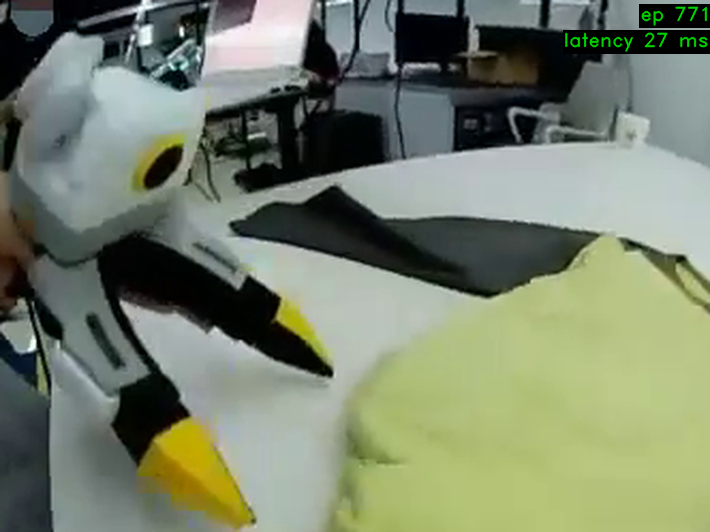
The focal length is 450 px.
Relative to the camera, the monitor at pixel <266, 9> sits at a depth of 647 mm.
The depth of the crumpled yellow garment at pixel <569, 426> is 194 mm.
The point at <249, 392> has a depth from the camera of 244 mm.
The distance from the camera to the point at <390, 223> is 450 mm.
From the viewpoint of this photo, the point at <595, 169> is 666 mm away.
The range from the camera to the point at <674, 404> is 198 mm.
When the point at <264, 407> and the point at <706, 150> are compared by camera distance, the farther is the point at <706, 150>.
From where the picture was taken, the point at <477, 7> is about 3676 mm away.
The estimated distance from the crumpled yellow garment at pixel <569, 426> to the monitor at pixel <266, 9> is 725 mm.
